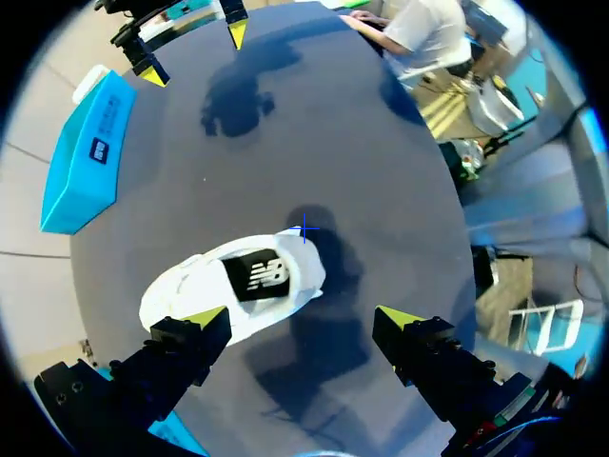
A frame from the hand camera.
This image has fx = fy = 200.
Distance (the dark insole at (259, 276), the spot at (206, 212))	13.5 centimetres.
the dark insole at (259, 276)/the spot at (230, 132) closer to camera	The dark insole at (259, 276).
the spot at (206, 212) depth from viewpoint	27.6 centimetres.
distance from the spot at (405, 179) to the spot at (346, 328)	23.6 centimetres.
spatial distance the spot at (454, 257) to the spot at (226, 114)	45.5 centimetres.
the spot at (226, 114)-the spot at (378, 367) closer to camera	The spot at (378, 367).
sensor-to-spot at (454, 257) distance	25.6 centimetres.
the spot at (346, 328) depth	25.4 centimetres.
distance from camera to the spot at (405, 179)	27.2 centimetres.
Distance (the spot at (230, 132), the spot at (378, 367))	44.3 centimetres.
